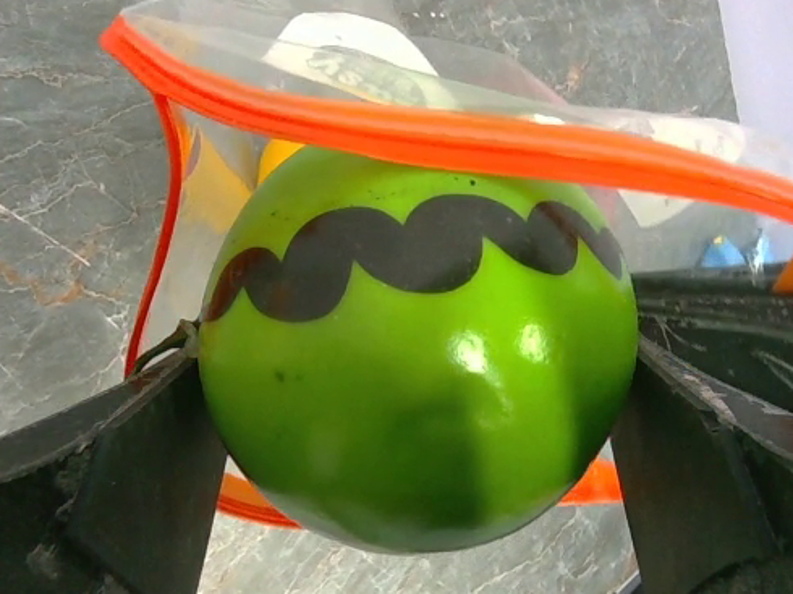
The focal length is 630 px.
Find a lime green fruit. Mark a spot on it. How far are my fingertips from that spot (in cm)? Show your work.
Where the fingertips would meet: at (419, 341), depth ~ 14.9 cm
Lime green fruit: at (407, 421), depth ~ 8.9 cm
Ahead = object depth - fingertip depth = 8.9 - 14.9 = -6.0 cm
Right of the fingertips ~ -0.1 cm
Down from the fingertips ~ 0.4 cm
Total distance = sqrt(ahead**2 + right**2 + down**2) = sqrt((-6.0)**2 + (-0.1)**2 + 0.4**2) = 6.0 cm
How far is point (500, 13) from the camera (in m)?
0.414
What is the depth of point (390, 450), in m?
0.090
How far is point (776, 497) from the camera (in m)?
0.074
